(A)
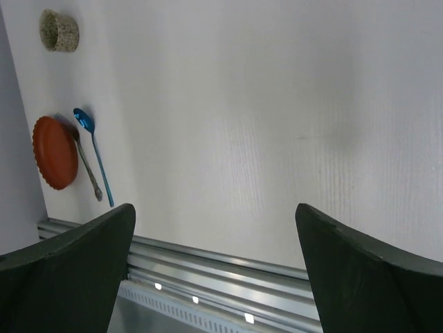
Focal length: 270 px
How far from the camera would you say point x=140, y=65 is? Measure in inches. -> 17.0
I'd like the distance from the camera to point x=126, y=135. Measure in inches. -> 19.1
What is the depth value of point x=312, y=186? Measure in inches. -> 12.6
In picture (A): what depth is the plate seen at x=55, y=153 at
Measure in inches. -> 24.8
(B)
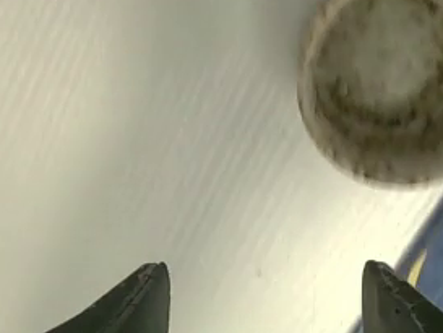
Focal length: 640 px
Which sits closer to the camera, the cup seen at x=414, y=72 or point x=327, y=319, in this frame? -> cup seen at x=414, y=72
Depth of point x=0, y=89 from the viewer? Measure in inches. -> 9.4
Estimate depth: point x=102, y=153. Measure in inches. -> 9.6
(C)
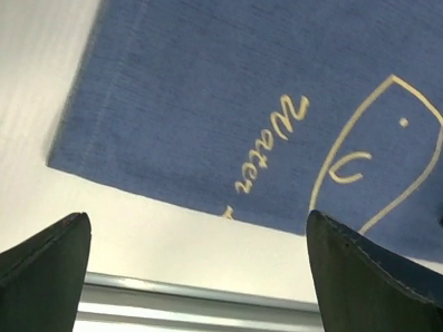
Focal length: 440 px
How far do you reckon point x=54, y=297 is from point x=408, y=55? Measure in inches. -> 12.5
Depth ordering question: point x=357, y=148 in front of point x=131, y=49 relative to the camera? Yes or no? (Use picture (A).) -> Yes
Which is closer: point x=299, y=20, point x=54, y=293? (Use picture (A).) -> point x=54, y=293
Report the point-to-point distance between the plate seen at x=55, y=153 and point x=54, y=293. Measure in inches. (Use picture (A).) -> 25.8
